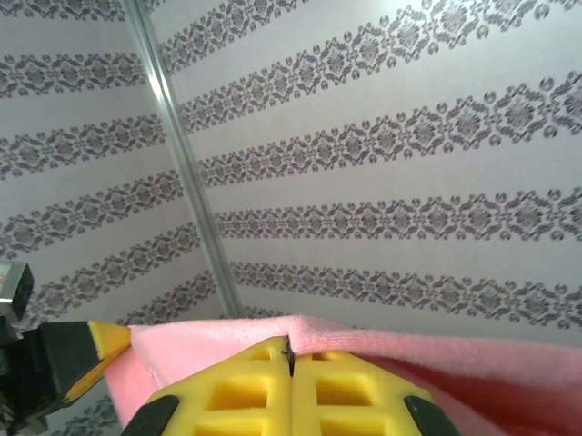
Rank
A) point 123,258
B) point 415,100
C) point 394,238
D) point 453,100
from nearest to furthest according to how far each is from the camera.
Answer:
point 453,100 → point 415,100 → point 394,238 → point 123,258

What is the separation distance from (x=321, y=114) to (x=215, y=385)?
1.939 ft

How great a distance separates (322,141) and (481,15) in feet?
0.952

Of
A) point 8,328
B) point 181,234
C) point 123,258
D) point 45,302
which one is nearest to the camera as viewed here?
point 8,328

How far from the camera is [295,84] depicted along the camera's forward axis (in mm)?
626

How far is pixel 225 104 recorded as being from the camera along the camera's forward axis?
74.9 cm

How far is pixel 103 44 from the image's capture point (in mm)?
746

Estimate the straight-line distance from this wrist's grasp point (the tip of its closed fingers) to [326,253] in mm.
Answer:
633

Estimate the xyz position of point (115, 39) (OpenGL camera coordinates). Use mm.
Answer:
(-380, 394, -764)

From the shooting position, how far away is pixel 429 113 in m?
0.505

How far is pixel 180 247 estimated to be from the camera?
0.874 m

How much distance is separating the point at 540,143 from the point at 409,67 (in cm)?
19.5

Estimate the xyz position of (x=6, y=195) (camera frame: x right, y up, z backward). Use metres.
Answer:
(-0.500, 0.046, -0.622)

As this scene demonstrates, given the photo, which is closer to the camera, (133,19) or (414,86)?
(414,86)

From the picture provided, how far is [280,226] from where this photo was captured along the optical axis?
2.548ft

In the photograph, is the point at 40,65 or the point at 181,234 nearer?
the point at 40,65

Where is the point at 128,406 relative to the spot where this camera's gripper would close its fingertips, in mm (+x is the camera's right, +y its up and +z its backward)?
(-131, -113, -190)

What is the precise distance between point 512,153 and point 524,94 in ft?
0.242

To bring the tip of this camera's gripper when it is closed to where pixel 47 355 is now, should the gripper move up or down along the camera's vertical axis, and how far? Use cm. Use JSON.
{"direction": "down", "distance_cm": 6.7}

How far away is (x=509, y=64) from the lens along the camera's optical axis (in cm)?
42.7

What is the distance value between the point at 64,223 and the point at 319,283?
52.2cm

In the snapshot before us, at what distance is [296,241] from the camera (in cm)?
76.1

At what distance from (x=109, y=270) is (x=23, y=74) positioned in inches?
15.76

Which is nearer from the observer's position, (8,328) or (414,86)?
(8,328)

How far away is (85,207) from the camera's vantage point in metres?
0.716

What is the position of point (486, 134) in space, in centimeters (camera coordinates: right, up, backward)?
(25.9, 11.5, -47.0)

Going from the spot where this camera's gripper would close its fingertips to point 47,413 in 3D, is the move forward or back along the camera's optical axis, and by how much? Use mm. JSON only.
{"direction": "forward", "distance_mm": 170}
